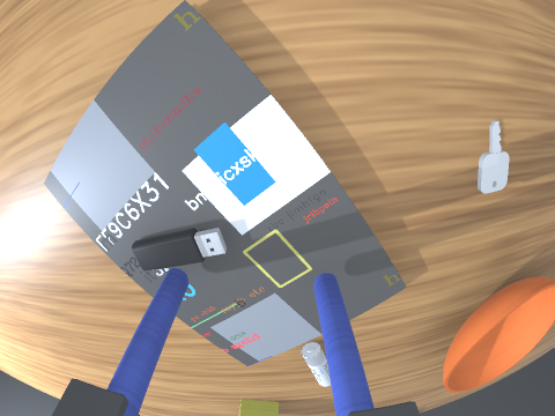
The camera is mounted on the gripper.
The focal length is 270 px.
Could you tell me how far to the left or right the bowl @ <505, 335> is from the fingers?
Laterally, the bowl @ <505, 335> lies away from the gripper tips by 24.4 centimetres right.
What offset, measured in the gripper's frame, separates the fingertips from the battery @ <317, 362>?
The displacement from the fingertips to the battery @ <317, 362> in the end-effector frame is 4.2 centimetres right, 7.9 centimetres down and 0.7 centimetres forward.
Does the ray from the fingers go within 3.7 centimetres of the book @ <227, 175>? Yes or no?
no
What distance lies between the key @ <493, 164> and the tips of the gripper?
From the end effector fingertips to the key @ <493, 164> it is 14.9 centimetres.
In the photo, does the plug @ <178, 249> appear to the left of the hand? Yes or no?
yes
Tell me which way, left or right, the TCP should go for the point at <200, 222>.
With the gripper as reference, the point at <200, 222> sits to the left.
